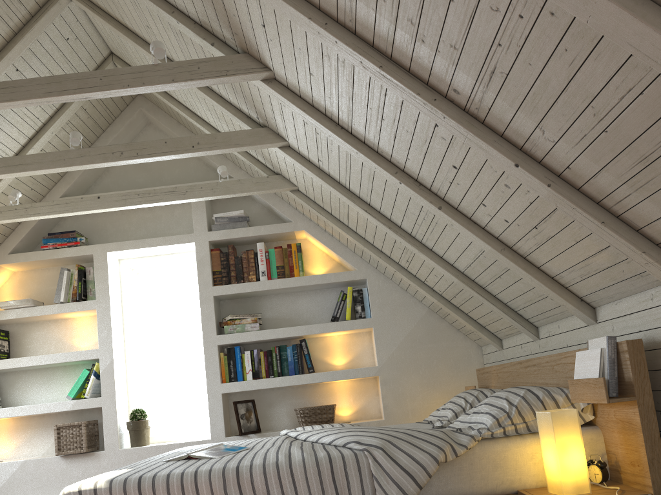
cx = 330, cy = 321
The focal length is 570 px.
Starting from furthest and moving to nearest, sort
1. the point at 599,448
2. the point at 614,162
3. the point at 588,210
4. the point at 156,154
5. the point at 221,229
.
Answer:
the point at 221,229
the point at 156,154
the point at 599,448
the point at 588,210
the point at 614,162

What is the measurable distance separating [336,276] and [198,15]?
1935 millimetres

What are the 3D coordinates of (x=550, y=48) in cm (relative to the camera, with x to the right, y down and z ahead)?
(44, -55, 114)

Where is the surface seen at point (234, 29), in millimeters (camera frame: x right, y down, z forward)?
(-346, -1056, 2050)

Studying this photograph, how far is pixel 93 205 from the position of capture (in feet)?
11.0

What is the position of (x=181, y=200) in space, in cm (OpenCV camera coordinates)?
(-88, -71, 334)

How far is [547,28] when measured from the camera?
1102 millimetres

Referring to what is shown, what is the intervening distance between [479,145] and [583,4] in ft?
1.95

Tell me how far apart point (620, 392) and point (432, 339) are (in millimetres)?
2028

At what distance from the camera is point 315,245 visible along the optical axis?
404cm

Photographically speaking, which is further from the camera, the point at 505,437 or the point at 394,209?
the point at 394,209

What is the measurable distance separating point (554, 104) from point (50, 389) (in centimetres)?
376

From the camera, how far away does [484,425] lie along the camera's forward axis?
210 cm

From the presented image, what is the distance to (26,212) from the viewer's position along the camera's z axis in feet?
11.0

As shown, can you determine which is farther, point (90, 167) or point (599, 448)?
point (90, 167)

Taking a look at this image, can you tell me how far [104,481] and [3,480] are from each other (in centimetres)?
234

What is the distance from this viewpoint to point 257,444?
2.46m

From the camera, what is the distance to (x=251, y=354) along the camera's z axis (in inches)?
149

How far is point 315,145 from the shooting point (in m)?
2.54

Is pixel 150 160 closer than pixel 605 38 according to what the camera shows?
No

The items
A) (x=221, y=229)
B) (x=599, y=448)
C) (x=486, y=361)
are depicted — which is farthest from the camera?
(x=221, y=229)

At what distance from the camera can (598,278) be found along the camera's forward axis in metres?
1.84

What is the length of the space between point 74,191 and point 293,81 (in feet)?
8.32
